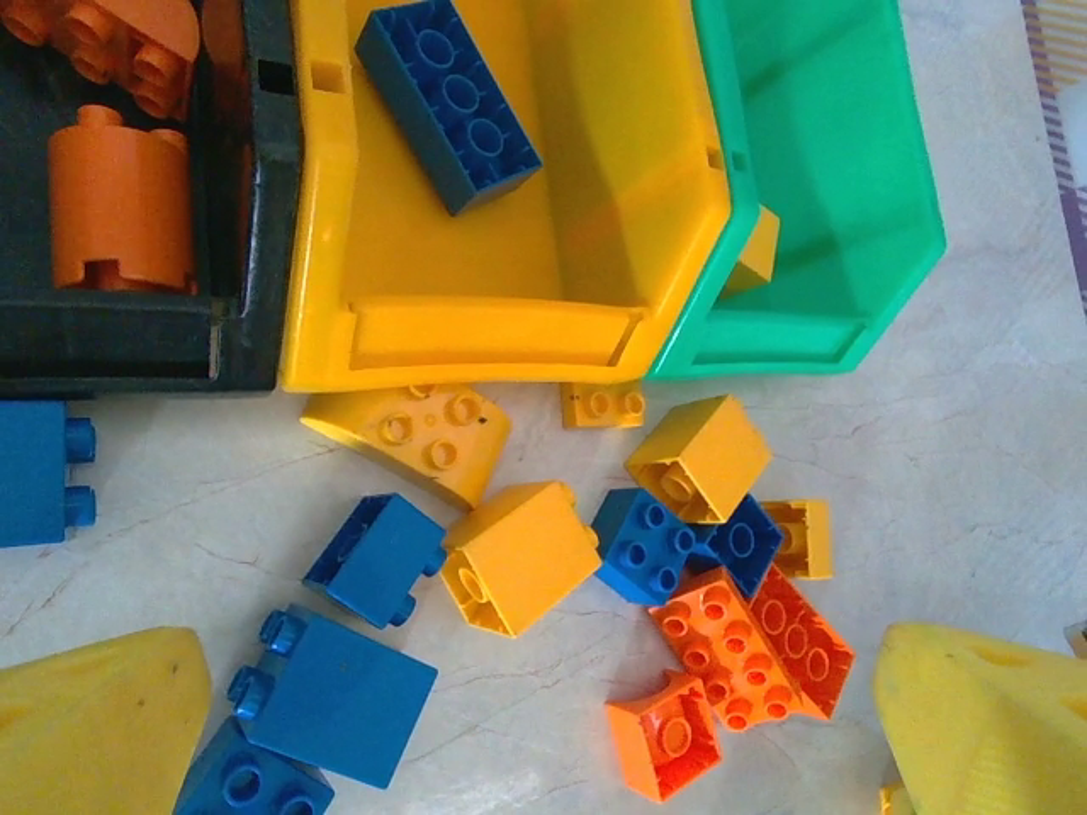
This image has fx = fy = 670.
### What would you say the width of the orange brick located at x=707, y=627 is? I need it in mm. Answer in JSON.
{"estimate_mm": 31}

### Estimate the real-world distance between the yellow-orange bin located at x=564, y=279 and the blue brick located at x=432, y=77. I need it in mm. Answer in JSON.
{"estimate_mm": 82}

